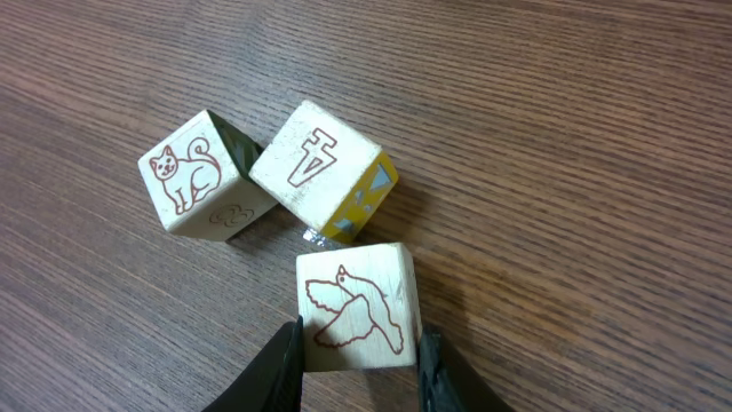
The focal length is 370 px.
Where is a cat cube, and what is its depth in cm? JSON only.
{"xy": [209, 200], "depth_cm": 11.3}
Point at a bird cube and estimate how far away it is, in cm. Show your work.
Pixel: (357, 285)
Endpoints: (352, 248), (366, 368)
Size in the image = sqrt((366 - 352)^2 + (368 - 248)^2) = 121 px
True size ≈ 3.0 cm
Depth = focal length * true size / size in the image = 370 * 3.0 / 121 = 9.2 cm
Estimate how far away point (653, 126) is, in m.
0.112
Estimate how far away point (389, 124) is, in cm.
13.4
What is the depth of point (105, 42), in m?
0.180
